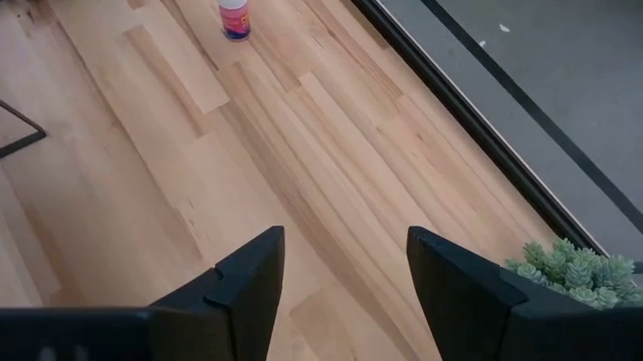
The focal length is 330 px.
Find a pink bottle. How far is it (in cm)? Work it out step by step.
Pixel: (231, 18)
Endpoints: (223, 21), (249, 18)
Size in pixels = √((249 - 223)² + (21 - 18)²) = 26 px
Actual size ≈ 3.5 cm
Depth = focal length · actual size / size in pixels = 330 · 3.5 / 26 = 44.4 cm
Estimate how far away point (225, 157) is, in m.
0.419
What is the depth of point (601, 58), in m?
1.560
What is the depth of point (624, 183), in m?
1.384
